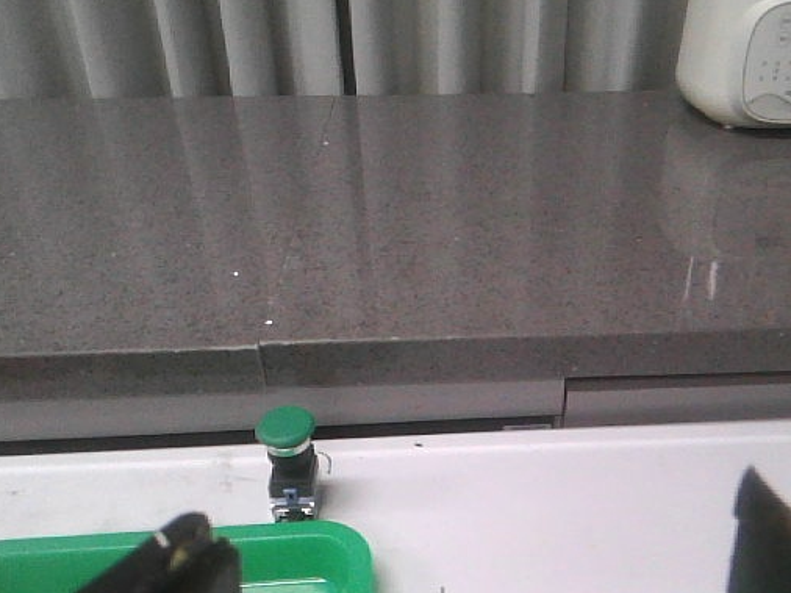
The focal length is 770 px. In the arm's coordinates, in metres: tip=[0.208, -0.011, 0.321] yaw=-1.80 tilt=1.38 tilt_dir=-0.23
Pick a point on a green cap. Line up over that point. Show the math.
Green cap: at (285, 427)
Spot straight below the gripper: below the picture
Offset right in the picture: about -0.132 m
Offset up in the picture: about 0.323 m
Picture right, in the arm's axes = (cos(yaw), sin(yaw)) = (cos(-1.80), sin(-1.80)) = (-0.227, -0.974)
Picture up, in the arm's axes = (-sin(yaw), cos(yaw)) = (0.974, -0.227)
Move = offset right * picture right + offset up * picture up = -0.132 * (-0.227, -0.974) + 0.323 * (0.974, -0.227) = (0.345, 0.055) m
New position = tip + move = (0.208, -0.011) + (0.345, 0.055) = (0.553, 0.044) m
Distance to move = sqrt(0.345^2 + 0.055^2) = 0.349 m
Lined up before the move (within 0.02 m)? 0.349 >= 0.02, so no
